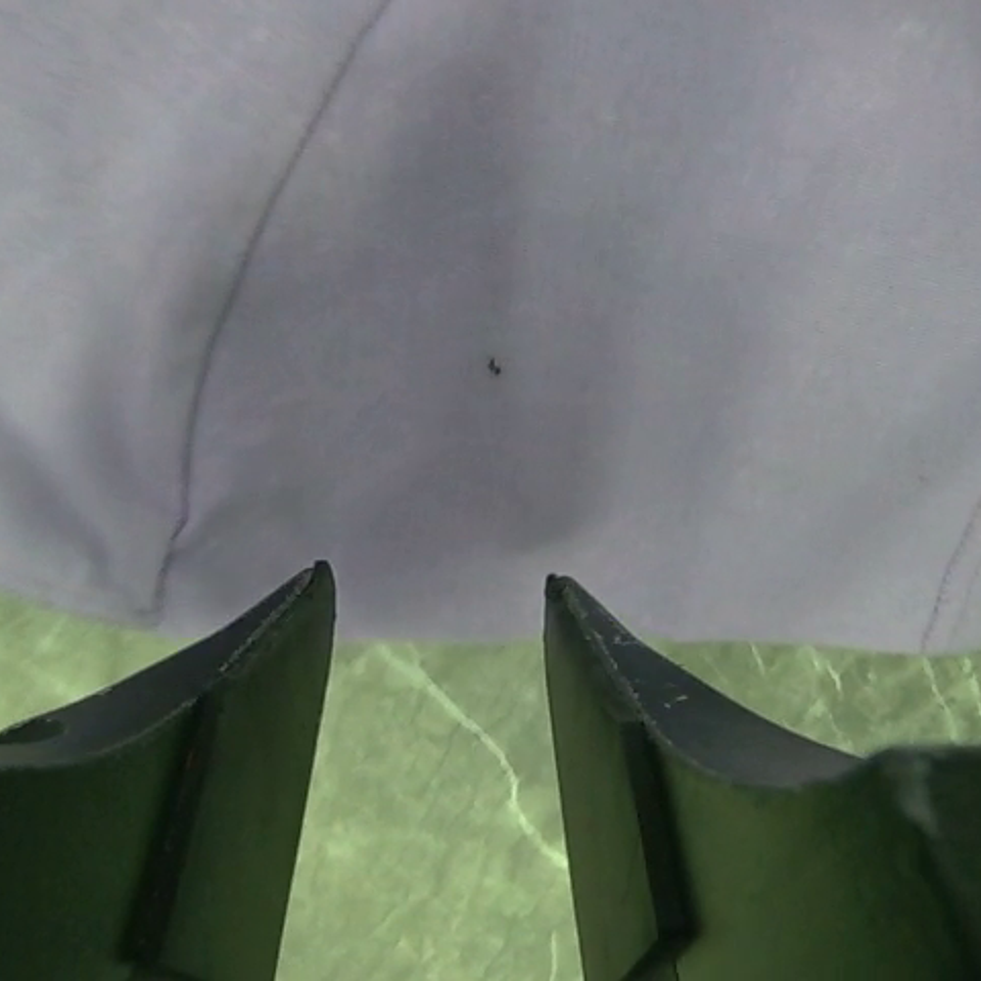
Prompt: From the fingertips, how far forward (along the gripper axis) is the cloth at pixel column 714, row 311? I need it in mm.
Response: 37 mm in the pointing direction.

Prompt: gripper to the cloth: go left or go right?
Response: The answer is right.

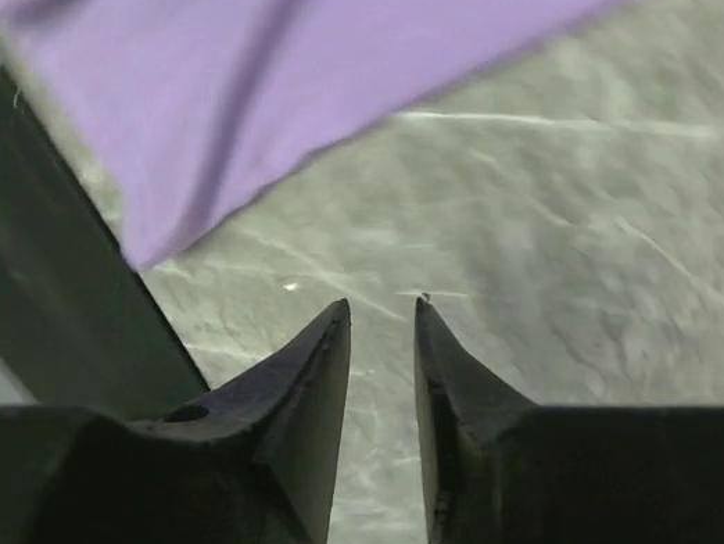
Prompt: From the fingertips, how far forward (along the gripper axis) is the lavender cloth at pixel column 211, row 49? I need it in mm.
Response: 102 mm in the pointing direction.

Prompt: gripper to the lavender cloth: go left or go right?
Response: The answer is left.

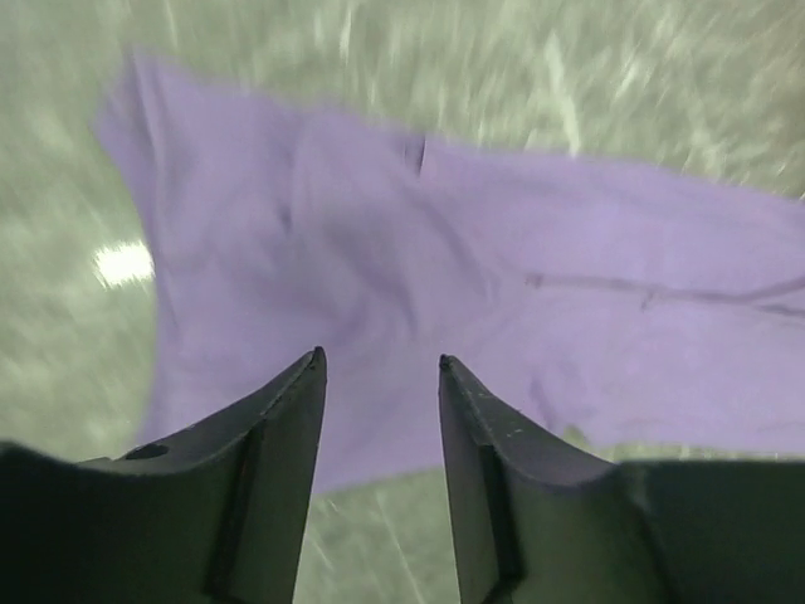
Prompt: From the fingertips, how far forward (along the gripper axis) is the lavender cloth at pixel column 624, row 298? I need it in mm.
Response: 155 mm in the pointing direction.

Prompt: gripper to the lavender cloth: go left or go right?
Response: The answer is right.

